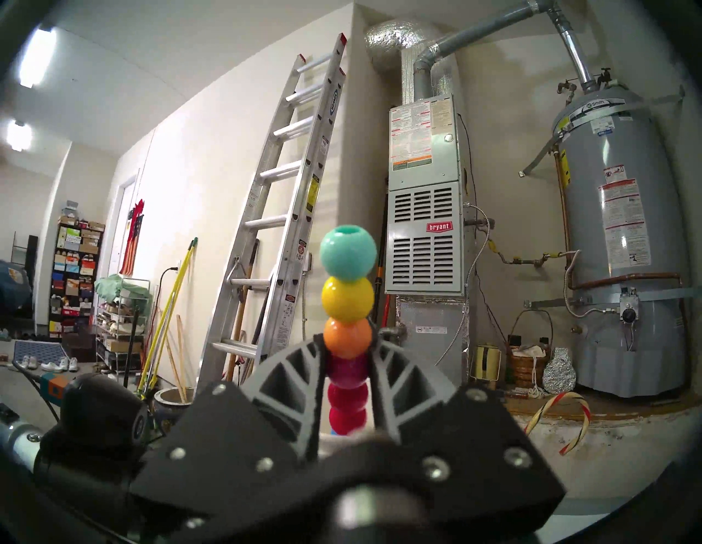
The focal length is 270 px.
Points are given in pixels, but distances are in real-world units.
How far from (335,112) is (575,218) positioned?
139.5 cm

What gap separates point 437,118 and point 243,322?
1.621 meters

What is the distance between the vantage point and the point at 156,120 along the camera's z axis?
3.049m

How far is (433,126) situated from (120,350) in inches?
114.29

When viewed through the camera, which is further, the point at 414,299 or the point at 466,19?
the point at 466,19

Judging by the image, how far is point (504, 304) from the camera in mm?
1631

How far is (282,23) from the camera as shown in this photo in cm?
191.4

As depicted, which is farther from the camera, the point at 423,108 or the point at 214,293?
the point at 214,293

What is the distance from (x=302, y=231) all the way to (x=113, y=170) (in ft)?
15.476

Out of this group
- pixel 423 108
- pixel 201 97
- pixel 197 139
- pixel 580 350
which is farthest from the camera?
pixel 201 97

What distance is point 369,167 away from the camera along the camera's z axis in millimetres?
1804

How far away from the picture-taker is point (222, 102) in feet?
7.529

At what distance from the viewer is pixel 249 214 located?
55.16 inches

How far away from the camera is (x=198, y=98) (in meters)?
2.609

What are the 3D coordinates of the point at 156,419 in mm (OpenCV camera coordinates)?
(-1223, 981, 1477)

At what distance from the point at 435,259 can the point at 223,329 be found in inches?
41.42

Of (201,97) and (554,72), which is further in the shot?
(201,97)

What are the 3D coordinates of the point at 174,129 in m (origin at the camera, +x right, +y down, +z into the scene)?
(-1.985, -1.575, 2.762)

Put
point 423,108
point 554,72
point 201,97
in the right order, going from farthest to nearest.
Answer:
point 201,97
point 554,72
point 423,108

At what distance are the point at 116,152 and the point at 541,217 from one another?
5.652m

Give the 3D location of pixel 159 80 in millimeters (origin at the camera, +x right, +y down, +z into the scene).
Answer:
(-2024, -2008, 2406)

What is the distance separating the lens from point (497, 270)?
1.678 metres

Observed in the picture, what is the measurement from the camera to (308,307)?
4.744 feet
